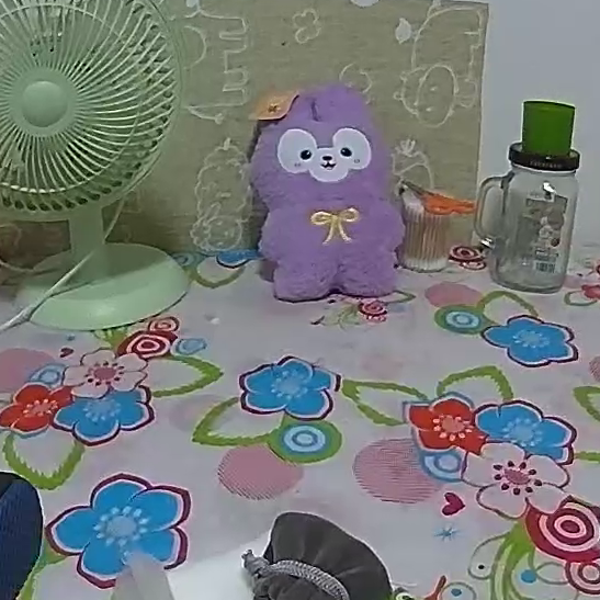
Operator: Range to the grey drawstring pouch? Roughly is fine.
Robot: 27 cm
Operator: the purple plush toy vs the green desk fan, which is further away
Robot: The purple plush toy
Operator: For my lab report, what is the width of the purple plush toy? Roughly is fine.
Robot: 12 cm
